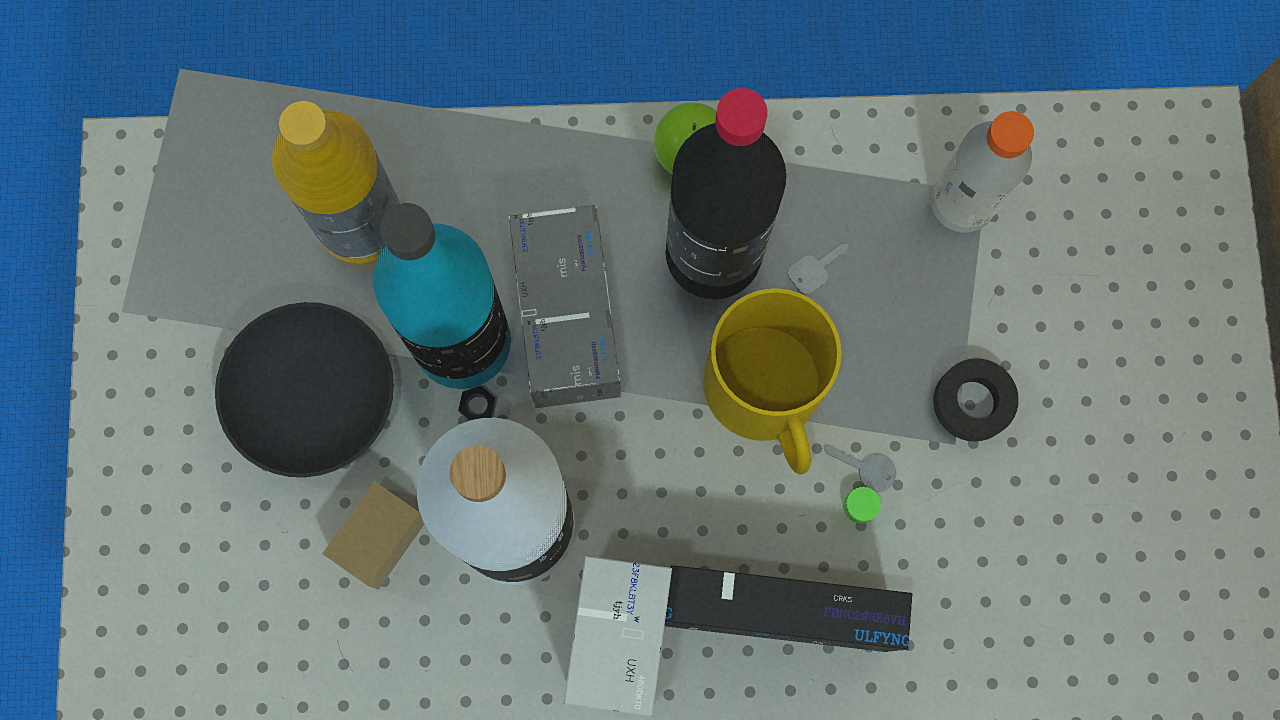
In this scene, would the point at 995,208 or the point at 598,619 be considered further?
the point at 995,208

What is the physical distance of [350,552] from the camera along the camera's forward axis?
1090 mm

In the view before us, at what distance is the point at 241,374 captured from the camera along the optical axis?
1.146 meters

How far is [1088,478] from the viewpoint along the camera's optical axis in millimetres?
1152

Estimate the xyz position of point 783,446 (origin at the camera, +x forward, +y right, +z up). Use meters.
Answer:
(1.124, 0.107, -0.064)

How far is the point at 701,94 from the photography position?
2059mm

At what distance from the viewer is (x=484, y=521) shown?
0.871m

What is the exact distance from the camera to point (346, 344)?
45.56 inches

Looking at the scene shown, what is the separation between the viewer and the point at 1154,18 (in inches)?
82.17

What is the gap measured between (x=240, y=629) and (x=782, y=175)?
1.717ft

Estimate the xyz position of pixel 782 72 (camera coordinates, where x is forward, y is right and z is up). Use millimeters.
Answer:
(2067, 195, 394)

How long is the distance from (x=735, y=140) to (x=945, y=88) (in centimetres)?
124.6

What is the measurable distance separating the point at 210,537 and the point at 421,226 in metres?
0.391

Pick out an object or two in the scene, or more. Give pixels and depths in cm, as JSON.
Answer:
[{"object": "bottle", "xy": [333, 179], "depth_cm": 101.9}, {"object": "nut", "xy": [470, 396], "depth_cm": 115.0}]

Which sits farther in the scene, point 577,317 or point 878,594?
point 577,317

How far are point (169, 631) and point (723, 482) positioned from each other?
0.429 metres

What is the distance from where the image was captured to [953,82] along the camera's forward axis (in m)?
2.065

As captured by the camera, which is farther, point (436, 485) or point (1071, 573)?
point (1071, 573)
